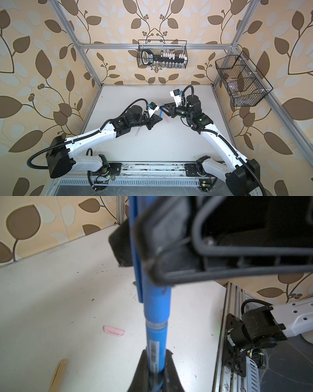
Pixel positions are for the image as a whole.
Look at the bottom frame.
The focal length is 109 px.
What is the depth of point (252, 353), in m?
0.380
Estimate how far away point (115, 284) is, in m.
0.406
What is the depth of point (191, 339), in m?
0.354
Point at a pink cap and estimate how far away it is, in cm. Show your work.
Position in the image: (114, 330)
Endpoints: (102, 327), (124, 334)
Apparent span = √((124 − 102)² + (334 − 327)²) = 23 px
Real span ≈ 6.1 cm
Depth = focal length × real span / apparent span = 109 × 6.1 / 23 = 28.9 cm
